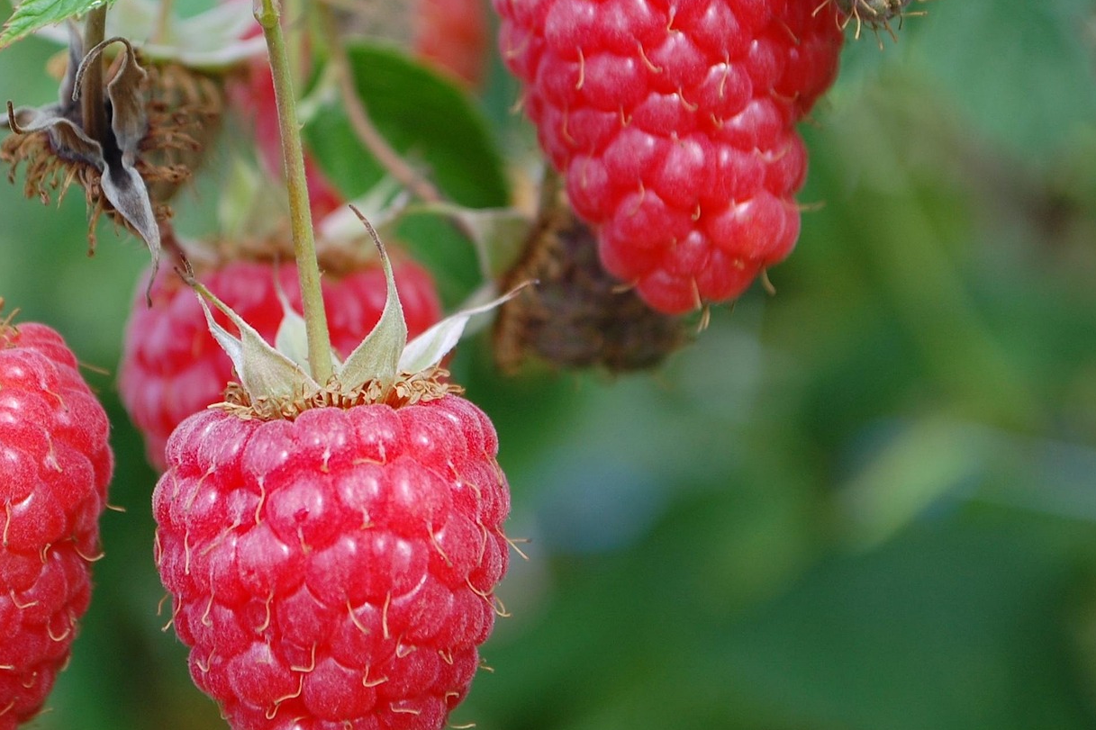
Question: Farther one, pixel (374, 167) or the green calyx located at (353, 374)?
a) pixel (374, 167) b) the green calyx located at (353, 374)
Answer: a)

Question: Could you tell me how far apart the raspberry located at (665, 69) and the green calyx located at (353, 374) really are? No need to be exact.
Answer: 3 centimeters.

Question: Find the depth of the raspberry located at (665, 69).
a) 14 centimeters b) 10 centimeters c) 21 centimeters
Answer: a)

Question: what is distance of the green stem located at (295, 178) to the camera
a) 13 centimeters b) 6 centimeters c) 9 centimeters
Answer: a)

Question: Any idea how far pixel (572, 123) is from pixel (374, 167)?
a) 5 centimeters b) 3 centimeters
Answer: b)

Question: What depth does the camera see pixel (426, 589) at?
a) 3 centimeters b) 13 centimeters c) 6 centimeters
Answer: b)

